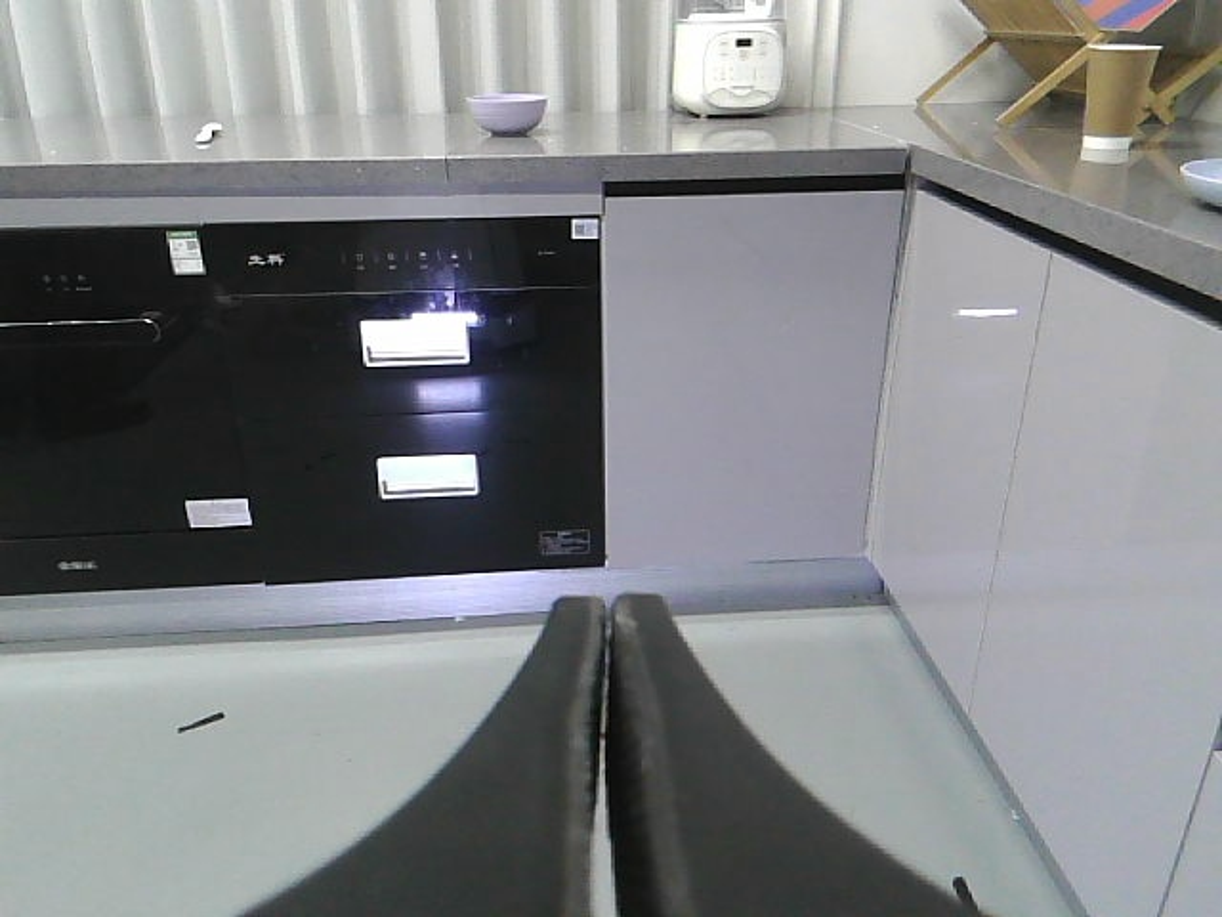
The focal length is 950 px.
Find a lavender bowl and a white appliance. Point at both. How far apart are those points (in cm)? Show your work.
Lavender bowl: at (506, 113), depth: about 153.1 cm
White appliance: at (726, 65), depth: about 173.6 cm
Gap in the image plane: about 40.8 cm
Depth gap = 173.6 - 153.1 = 20.5 cm
Straight-line distance = sqrt(gap in the image plane^2 + depth gap^2) = sqrt(40.8^2 + 20.5^2) = 45.7 cm
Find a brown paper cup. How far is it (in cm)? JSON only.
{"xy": [1121, 100], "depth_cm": 126.1}
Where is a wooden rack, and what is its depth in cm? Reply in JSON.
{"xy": [1041, 46], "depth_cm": 168.8}
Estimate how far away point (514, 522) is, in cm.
163.5
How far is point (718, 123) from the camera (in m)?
1.701
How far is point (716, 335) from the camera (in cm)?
151.1
